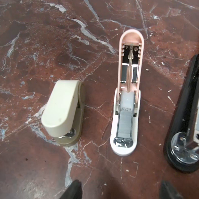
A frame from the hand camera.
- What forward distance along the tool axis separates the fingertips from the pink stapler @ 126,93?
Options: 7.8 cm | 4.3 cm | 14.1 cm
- 7.8 cm
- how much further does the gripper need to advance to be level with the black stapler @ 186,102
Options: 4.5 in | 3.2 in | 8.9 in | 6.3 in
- 3.2 in
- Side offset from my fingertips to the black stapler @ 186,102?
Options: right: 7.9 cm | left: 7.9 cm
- right: 7.9 cm
